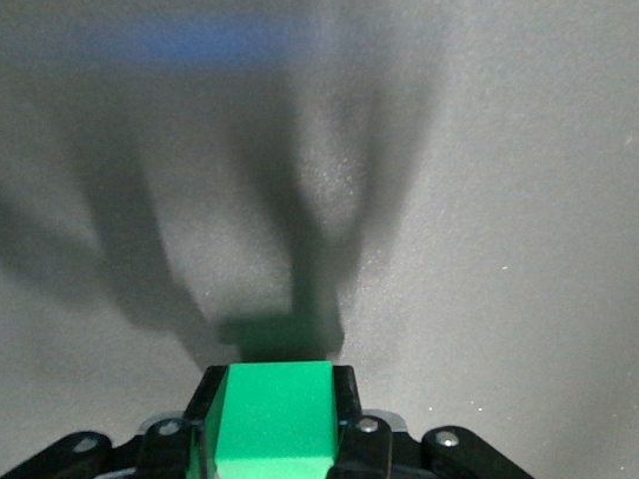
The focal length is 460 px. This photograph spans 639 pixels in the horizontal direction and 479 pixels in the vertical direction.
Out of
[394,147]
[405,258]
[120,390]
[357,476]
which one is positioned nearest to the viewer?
[357,476]

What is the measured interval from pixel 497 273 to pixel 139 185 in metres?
0.110

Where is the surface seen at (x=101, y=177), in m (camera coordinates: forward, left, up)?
(0.113, 0.055, 0.016)

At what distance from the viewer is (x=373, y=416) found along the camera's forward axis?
0.410 feet

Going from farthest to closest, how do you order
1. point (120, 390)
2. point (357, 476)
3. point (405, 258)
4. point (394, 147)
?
point (120, 390)
point (405, 258)
point (394, 147)
point (357, 476)

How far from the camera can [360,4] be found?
0.096 meters

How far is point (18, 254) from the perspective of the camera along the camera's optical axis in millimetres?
124

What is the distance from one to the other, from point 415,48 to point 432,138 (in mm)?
23

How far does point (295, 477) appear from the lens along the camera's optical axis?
125 mm

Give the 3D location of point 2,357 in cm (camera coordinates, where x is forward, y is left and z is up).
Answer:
(14.7, 10.4, -3.9)

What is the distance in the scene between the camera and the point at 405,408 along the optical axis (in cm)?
18.6

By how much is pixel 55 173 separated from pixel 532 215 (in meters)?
0.130

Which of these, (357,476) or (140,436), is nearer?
(357,476)

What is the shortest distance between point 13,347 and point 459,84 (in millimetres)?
155

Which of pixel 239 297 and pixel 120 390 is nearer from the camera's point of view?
pixel 239 297

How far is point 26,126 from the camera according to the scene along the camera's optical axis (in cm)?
10.4

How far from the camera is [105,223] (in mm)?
121

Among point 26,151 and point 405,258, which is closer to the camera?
point 26,151

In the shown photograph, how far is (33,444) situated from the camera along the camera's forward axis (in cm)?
17.6

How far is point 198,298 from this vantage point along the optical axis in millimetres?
140

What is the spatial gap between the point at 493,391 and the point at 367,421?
0.088 m

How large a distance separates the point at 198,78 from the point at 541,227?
10.5 cm

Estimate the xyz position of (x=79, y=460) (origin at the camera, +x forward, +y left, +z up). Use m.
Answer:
(0.103, 0.055, -0.051)
